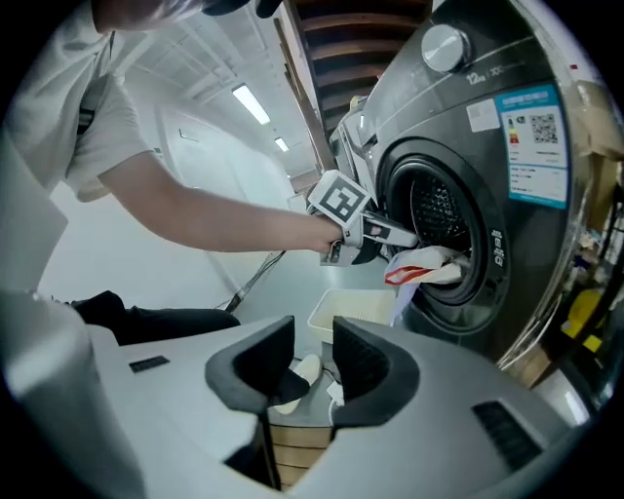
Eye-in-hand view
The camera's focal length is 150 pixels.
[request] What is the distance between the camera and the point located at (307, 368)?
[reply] 51 centimetres
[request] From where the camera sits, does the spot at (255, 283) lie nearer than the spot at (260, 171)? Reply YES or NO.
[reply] YES
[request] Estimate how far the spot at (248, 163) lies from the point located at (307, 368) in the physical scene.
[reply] 299 centimetres
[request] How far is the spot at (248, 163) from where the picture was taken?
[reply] 237 centimetres
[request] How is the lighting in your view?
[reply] The room is brightly lit by white ceiling lights, though the inside of the drum is dark.
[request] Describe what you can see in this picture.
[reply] Through a round fisheye view with gripper jaws at the bottom, a person's arm with a marker-tagged device reaches toward the open door of a dark front-loading washing machine, where some white and red cloth hangs, with a pale bin below.
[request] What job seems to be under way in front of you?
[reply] Moving laundry into or out of a washing machine
